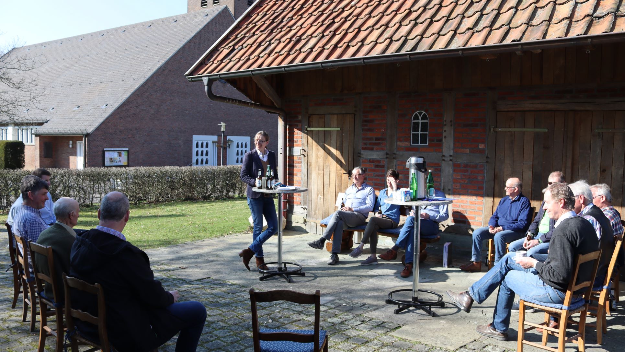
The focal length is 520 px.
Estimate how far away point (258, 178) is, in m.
6.98
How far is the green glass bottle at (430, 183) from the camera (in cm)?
620.3
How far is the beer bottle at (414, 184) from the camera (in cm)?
567.6
